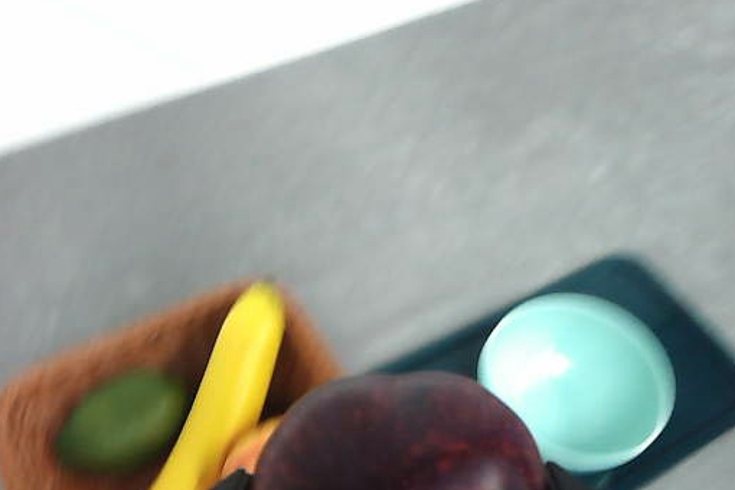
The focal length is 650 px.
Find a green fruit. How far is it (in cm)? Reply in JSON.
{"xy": [120, 418], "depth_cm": 39.1}
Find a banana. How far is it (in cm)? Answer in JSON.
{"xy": [215, 408], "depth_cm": 39.2}
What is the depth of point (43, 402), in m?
0.405
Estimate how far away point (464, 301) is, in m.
0.524
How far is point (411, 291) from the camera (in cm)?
52.6
